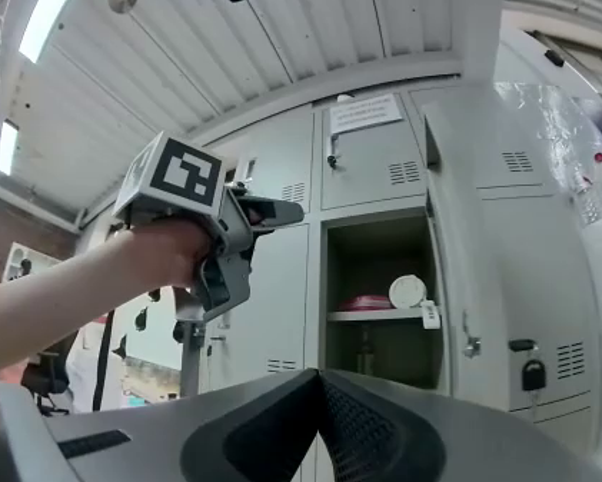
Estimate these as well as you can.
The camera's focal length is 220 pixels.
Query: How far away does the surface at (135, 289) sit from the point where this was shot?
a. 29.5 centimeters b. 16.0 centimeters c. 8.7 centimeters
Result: b. 16.0 centimeters
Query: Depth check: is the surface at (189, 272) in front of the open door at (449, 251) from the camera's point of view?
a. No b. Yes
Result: b. Yes
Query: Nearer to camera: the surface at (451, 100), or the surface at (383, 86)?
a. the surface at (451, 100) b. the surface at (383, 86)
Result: a. the surface at (451, 100)
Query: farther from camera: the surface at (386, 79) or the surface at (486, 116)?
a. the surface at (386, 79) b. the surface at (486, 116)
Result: a. the surface at (386, 79)
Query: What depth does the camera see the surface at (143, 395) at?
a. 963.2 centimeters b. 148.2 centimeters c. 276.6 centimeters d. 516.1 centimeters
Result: b. 148.2 centimeters
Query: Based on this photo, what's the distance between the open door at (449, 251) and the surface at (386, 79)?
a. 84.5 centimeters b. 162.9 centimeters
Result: b. 162.9 centimeters
